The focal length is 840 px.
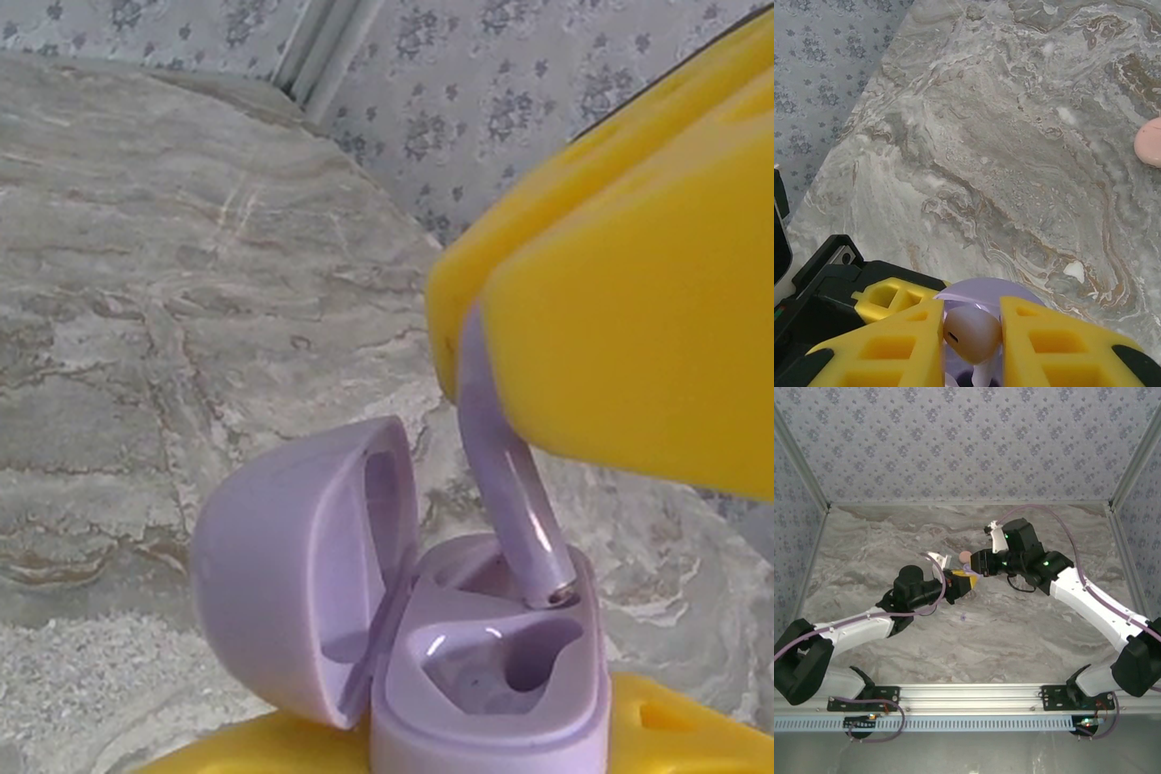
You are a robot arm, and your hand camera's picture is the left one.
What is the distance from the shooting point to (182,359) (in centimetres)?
42.6

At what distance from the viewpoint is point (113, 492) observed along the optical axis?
1.143ft

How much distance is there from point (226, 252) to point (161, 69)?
242 millimetres

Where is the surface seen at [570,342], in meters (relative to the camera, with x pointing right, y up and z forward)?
(0.013, 0.003, 0.058)

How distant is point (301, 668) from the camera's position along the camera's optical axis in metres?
0.06

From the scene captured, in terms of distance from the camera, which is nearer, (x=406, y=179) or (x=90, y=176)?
(x=90, y=176)

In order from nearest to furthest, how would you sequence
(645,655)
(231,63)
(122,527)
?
1. (122,527)
2. (645,655)
3. (231,63)

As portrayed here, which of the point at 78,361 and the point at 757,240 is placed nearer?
the point at 757,240

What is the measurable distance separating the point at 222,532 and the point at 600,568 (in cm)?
44.5

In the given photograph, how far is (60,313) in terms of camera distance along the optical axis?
406 millimetres

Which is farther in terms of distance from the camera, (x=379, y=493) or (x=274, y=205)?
(x=274, y=205)

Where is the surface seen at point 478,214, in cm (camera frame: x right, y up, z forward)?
(8.3, 15.5, 75.4)

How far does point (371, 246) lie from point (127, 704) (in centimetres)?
40.4

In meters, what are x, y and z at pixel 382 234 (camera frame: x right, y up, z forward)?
(-0.002, 0.117, 0.645)

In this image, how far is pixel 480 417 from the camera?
0.07 m

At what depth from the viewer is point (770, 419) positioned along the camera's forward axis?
49mm

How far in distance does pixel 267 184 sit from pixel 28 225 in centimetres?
20.2

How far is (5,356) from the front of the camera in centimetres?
36.9

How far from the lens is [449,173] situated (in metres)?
0.76

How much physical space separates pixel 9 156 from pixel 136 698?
31.6cm

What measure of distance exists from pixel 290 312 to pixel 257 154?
181 millimetres

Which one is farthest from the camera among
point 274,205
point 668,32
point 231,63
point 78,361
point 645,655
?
point 231,63

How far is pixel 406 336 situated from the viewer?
0.56 meters
